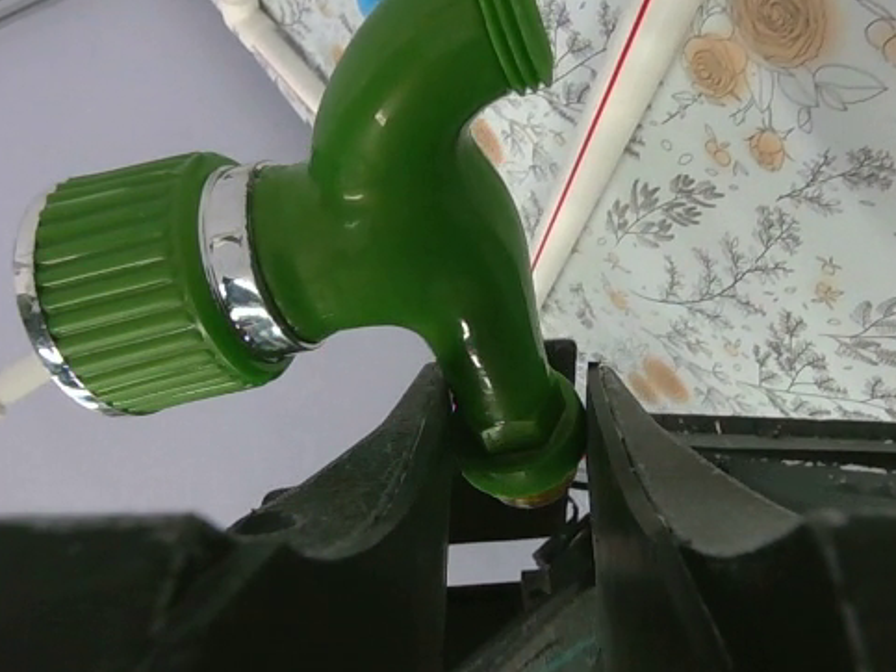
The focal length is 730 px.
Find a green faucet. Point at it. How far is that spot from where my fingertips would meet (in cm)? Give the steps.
Where the fingertips would meet: at (522, 385), depth ≈ 14.9 cm
Green faucet: at (175, 277), depth ≈ 9.6 cm
Forward = object depth - fingertip depth = 9.6 - 14.9 = -5.3 cm
Right of the fingertips ≈ -4.5 cm
Down from the fingertips ≈ -2.0 cm
Distance = sqrt(forward^2 + right^2 + down^2) = sqrt((-5.3)^2 + (-4.5)^2 + (-2.0)^2) = 7.2 cm
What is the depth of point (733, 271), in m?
0.353
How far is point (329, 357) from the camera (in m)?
0.824
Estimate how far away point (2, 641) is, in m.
0.031
